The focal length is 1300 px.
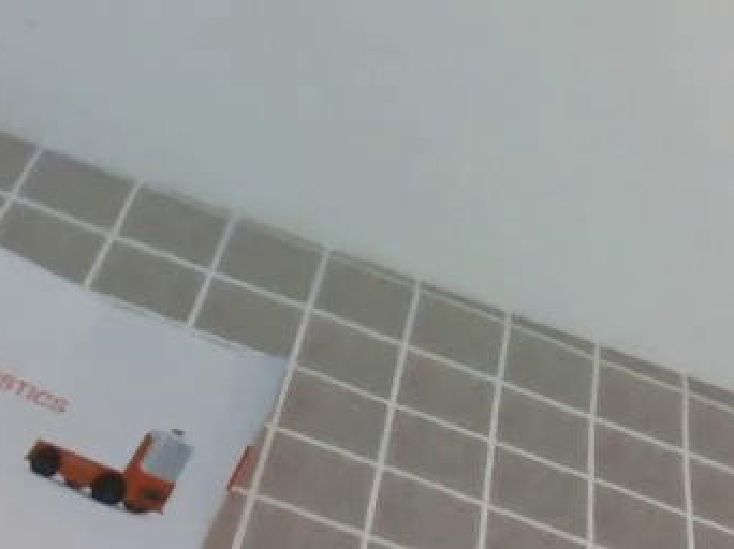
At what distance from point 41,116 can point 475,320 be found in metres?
0.22

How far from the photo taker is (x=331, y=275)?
0.61 metres

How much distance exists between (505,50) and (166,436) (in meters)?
0.21

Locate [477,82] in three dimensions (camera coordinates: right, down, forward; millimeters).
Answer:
(46, -81, 545)

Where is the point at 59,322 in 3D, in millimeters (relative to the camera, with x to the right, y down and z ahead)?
(-125, 20, 530)

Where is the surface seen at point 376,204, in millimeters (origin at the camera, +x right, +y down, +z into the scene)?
(4, -32, 602)

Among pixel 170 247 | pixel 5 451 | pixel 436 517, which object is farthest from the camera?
pixel 170 247

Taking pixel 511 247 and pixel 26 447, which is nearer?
pixel 26 447

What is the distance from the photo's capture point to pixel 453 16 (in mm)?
523

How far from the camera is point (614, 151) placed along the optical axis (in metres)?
0.56

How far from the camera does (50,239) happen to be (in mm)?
563

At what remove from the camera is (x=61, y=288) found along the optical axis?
0.54m

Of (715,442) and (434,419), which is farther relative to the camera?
(715,442)

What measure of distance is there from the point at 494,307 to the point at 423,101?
5.04 inches

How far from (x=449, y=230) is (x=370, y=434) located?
0.11 meters

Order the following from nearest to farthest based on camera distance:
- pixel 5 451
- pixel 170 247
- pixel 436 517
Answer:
pixel 5 451
pixel 436 517
pixel 170 247

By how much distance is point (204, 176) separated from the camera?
0.60 m

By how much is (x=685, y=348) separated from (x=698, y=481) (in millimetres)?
71

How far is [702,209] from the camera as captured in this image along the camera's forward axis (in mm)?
579

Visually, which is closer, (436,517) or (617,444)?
(436,517)

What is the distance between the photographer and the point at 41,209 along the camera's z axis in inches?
22.63

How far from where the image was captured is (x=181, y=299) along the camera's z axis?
1.859 ft

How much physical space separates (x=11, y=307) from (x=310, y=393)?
0.13m
